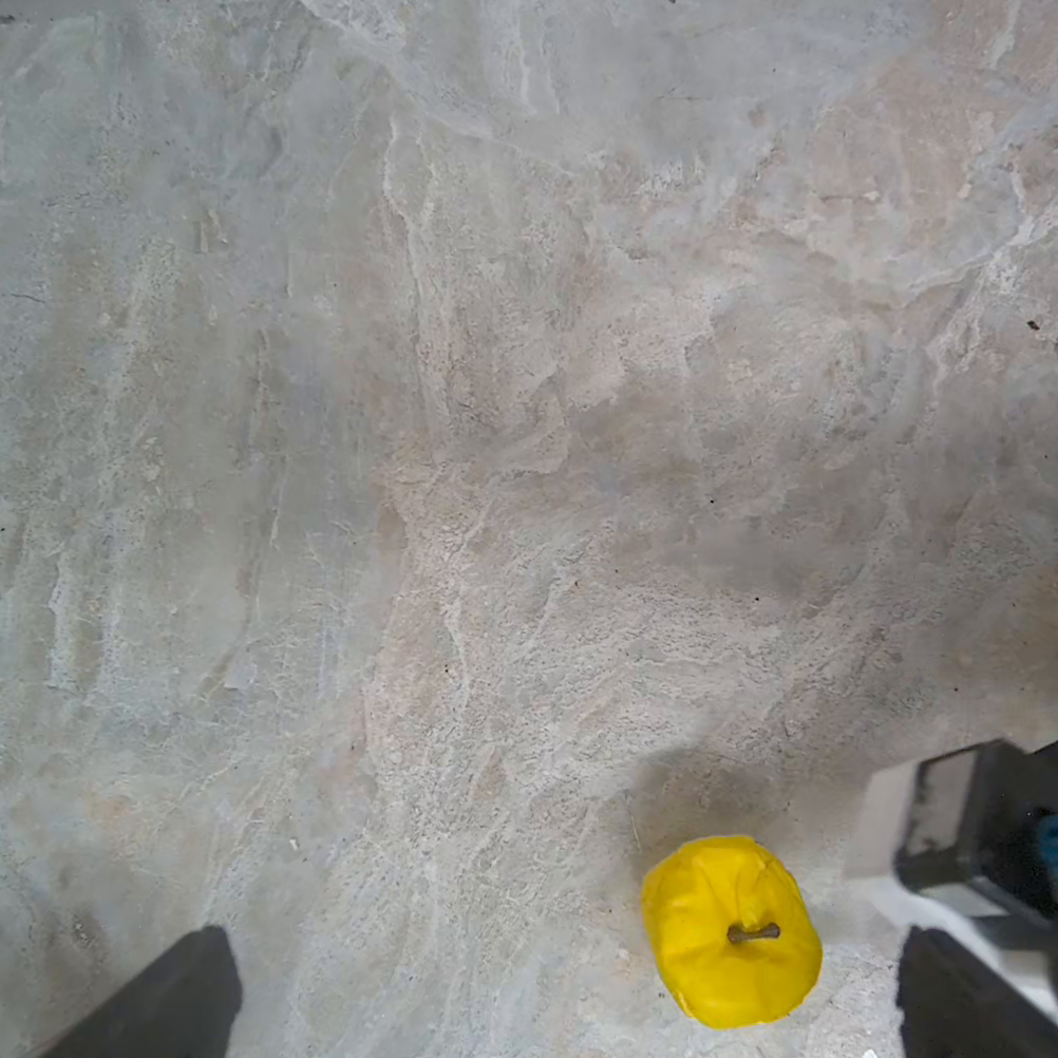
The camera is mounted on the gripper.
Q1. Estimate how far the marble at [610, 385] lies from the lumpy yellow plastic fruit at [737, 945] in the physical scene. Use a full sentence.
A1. The segment joining the lumpy yellow plastic fruit at [737, 945] and the marble at [610, 385] has a length of 24.3 centimetres.

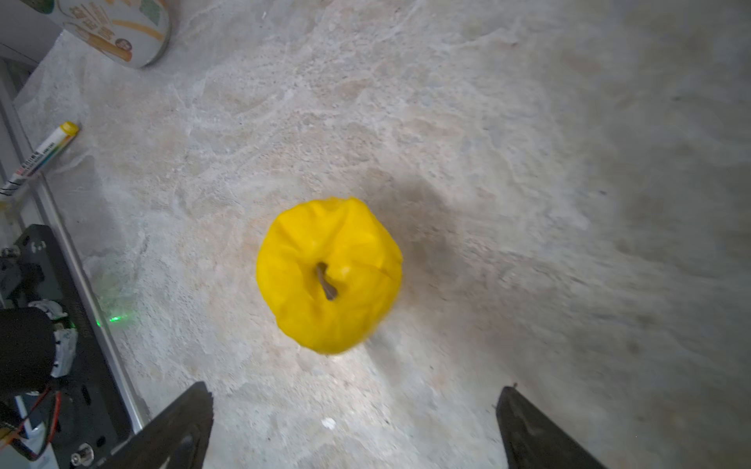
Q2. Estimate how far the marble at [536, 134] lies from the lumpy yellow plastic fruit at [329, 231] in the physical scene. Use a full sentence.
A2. The segment joining the lumpy yellow plastic fruit at [329, 231] and the marble at [536, 134] has a length of 12.3 centimetres.

